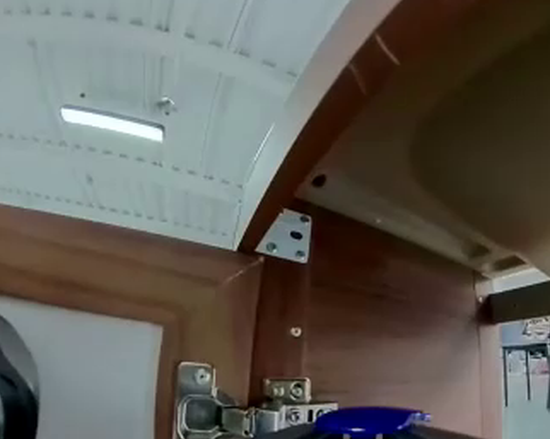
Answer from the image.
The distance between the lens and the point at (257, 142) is 3.146 m.
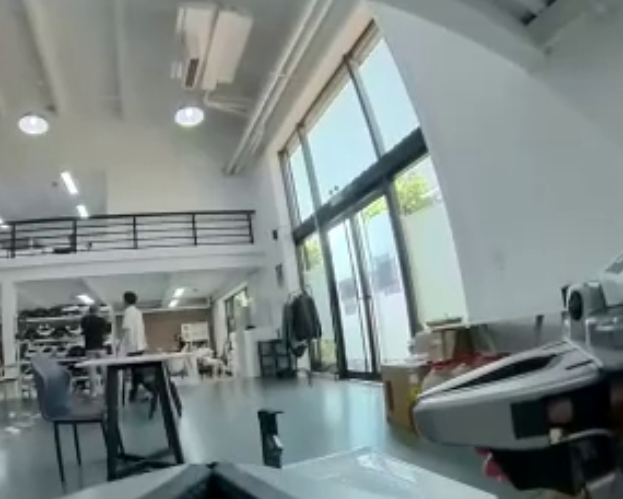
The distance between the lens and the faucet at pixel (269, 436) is 0.647 m.
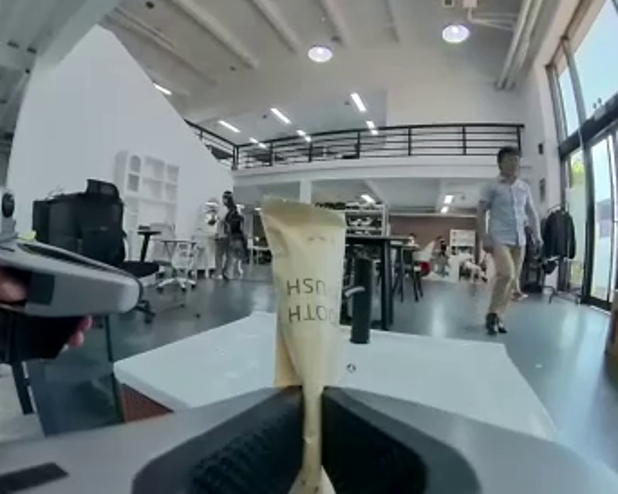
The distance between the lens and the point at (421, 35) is 5.099 m.
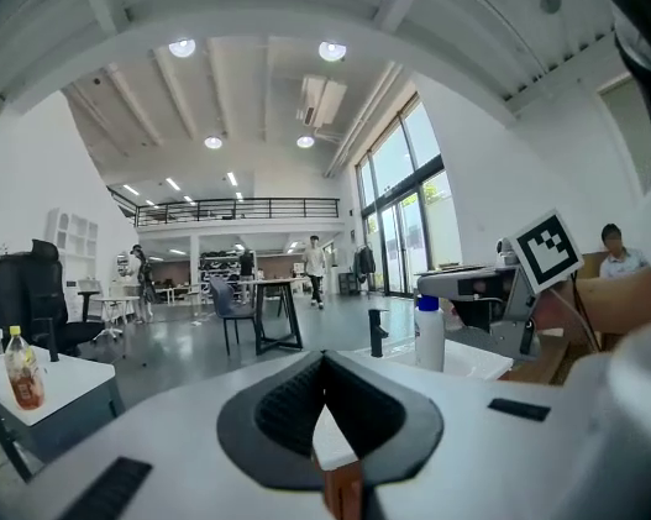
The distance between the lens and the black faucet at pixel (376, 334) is 0.635 m.
